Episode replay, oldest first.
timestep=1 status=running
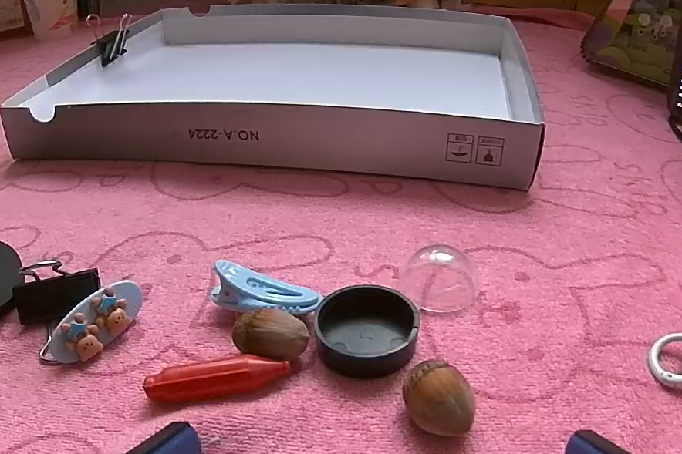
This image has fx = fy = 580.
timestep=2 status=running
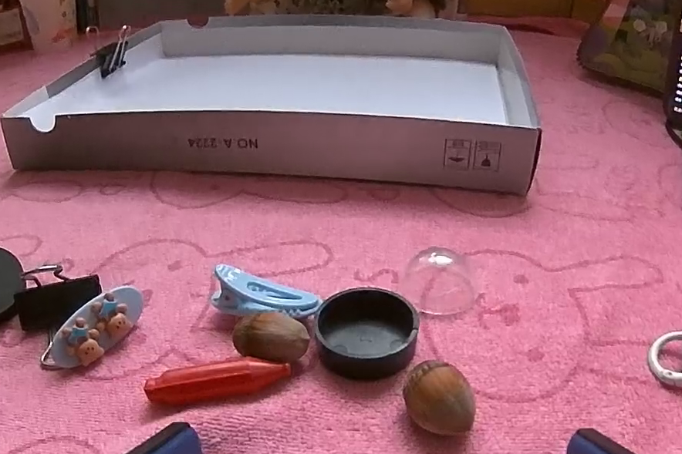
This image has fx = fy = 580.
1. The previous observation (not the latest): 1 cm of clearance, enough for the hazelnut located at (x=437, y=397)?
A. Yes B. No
B
